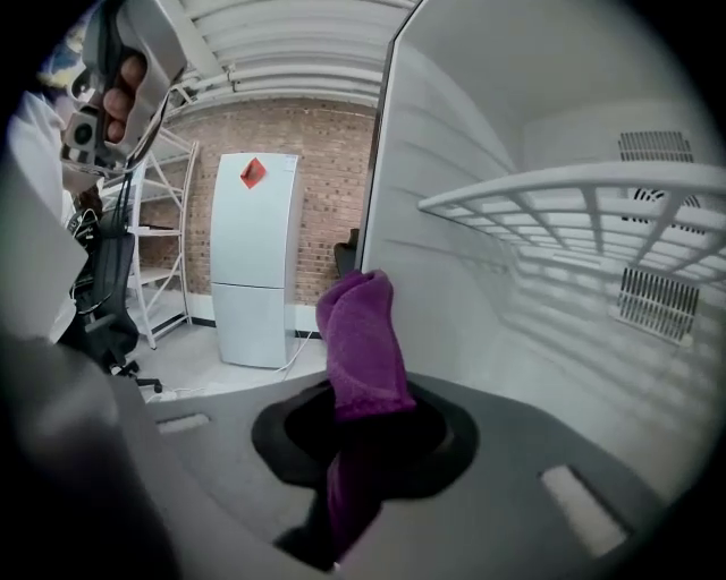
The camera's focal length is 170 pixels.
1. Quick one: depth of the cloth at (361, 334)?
0.083 meters
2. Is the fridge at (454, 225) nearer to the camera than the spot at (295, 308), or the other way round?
the fridge at (454, 225)
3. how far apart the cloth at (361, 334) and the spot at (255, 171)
1.161 meters
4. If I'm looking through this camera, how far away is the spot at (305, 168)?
1.298 meters
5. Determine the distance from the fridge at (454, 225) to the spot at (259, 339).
1.247 meters
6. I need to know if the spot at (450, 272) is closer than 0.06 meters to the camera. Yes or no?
no
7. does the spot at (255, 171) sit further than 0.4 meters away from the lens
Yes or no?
yes
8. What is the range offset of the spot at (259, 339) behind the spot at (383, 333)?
0.930 meters
